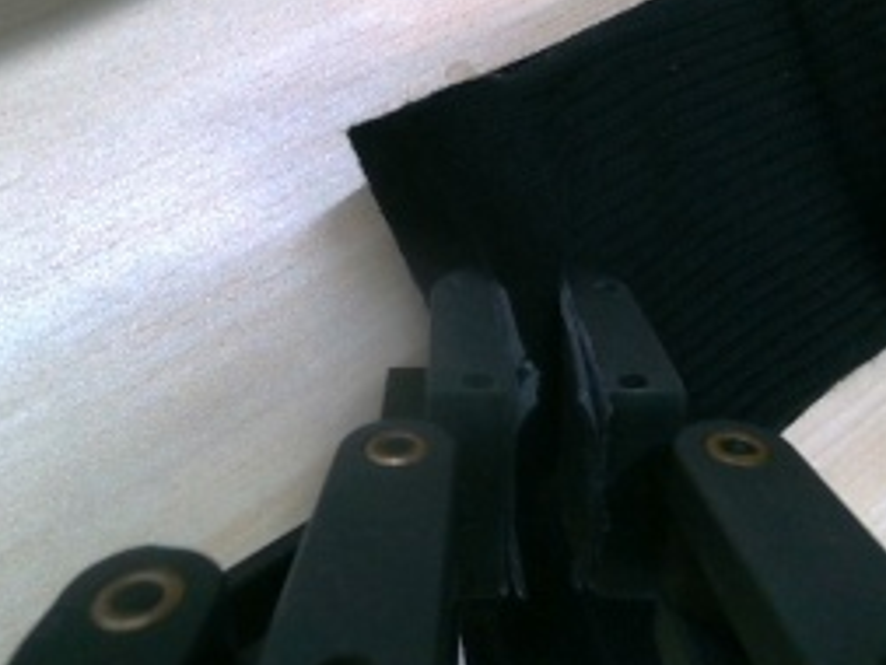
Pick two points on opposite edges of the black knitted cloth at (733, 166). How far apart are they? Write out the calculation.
Real span: about 6.9 cm
Opposite edges: (655, 1), (836, 380)
Span in pixels = sqrt((836 - 655)^2 + (380 - 1)^2) = 420 px
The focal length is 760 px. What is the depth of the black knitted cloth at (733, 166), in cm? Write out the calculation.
Distance = focal length * real span / span in pixels = 760 * 6.9 / 420 = 12.5 cm
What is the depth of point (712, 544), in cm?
6.3
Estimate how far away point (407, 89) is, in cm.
13.6
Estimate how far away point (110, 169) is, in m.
0.117
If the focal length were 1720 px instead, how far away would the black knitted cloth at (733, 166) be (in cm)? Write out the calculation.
Distance = focal length * real span / span in pixels = 1720 * 6.9 / 420 = 28.3 cm
